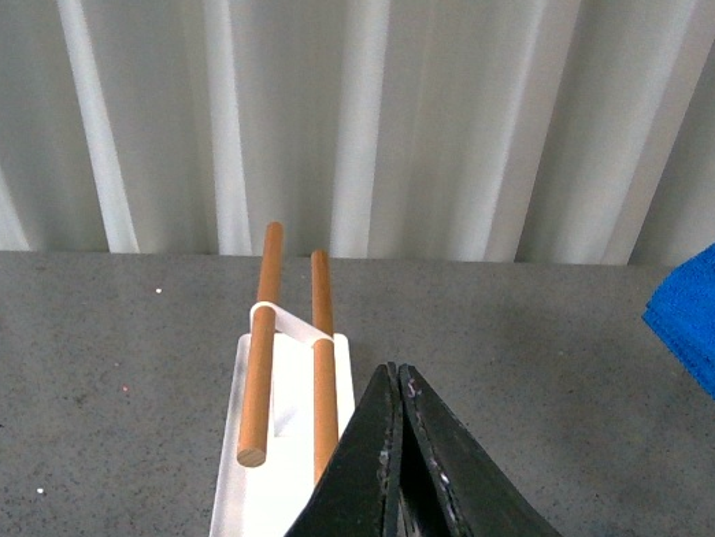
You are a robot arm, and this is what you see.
Work out how far pixel (232,137) is from the camera's viewpoint.

60.2 cm.

what is distance of pixel (191,152) to the camera

65.9 cm.

Pixel (517,388) is how far from the camera?

52.3 cm.

Do you think pixel (78,170) or pixel (188,406) is closer to the camera?

Pixel (188,406).

Please report the distance between the lens and pixel (560,144).

66.3 cm.

